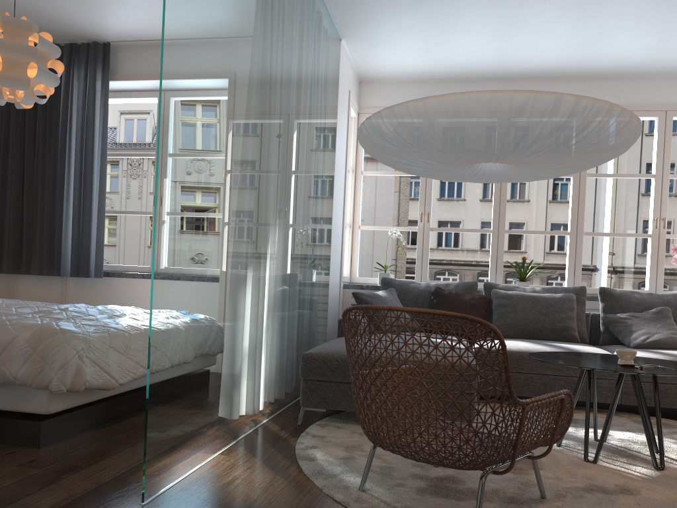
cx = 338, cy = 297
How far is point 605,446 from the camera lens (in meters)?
3.04

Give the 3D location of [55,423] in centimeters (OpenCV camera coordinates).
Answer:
(-129, 57, 267)

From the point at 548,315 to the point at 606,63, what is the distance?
226 cm

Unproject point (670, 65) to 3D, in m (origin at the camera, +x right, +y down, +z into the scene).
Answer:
(2.82, -1.97, 4.96)

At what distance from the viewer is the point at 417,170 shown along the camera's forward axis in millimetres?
3321

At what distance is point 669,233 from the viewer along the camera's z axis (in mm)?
48592

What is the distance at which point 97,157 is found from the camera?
5.03m

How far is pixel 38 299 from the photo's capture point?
5308 mm

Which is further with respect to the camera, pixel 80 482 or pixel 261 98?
pixel 261 98

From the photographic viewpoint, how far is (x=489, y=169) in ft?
10.8

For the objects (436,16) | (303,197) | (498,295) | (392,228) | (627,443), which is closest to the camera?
(627,443)

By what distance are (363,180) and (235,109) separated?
62.4 meters

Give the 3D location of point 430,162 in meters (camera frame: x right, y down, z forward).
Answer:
(0.49, -0.71, 3.08)

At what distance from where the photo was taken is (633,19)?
4180mm

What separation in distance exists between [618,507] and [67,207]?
478 centimetres

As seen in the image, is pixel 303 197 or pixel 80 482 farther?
pixel 303 197

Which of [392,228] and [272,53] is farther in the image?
[392,228]

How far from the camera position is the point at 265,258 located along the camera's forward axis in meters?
3.14

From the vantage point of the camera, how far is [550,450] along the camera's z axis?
208 cm

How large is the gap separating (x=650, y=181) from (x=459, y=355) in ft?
181

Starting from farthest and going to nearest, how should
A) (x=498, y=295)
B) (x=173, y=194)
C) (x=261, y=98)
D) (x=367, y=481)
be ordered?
(x=498, y=295)
(x=261, y=98)
(x=367, y=481)
(x=173, y=194)

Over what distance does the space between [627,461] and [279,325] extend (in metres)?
1.95

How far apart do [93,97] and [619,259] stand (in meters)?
52.8
